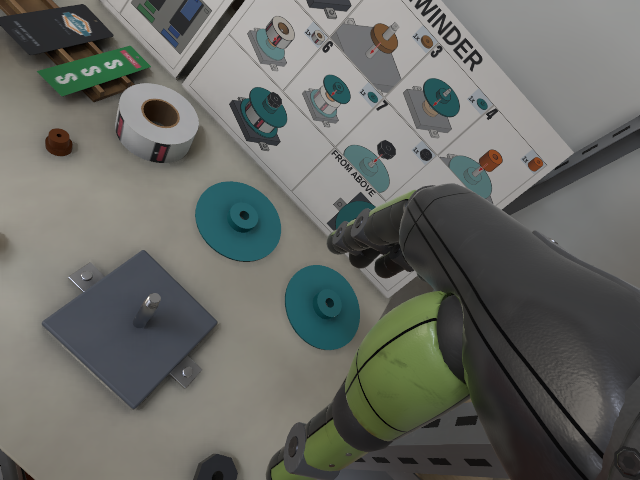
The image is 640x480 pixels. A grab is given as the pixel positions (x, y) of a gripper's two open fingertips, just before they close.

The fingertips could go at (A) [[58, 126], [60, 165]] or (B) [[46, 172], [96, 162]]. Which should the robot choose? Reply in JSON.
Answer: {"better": "A", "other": "misses"}

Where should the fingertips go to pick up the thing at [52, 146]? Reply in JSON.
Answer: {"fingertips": [[32, 142], [85, 149]]}

